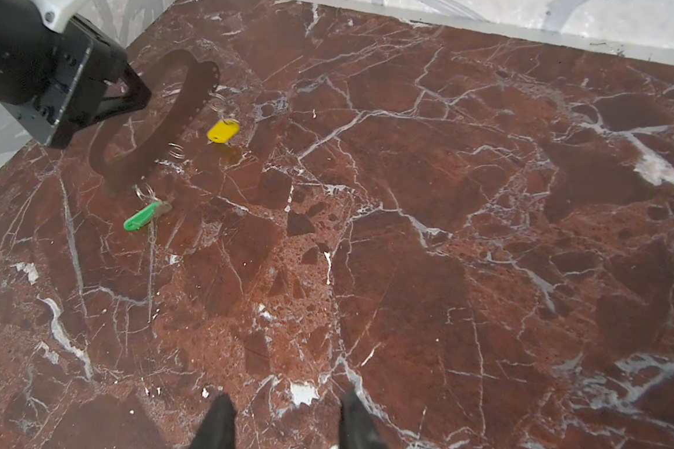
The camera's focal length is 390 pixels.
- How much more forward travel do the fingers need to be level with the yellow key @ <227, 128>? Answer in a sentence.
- The forward offset of the yellow key @ <227, 128> from the gripper's fingertips along the gripper's axis is 37.9 cm.
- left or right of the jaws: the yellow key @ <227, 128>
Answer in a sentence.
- Measured against the claw, the yellow key @ <227, 128> lies left.
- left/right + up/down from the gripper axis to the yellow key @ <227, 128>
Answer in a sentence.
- Aligning the claw with the yellow key @ <227, 128> in the gripper's own frame takes 5.8 cm to the left and 6.1 cm down.
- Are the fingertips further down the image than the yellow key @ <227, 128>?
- Yes.
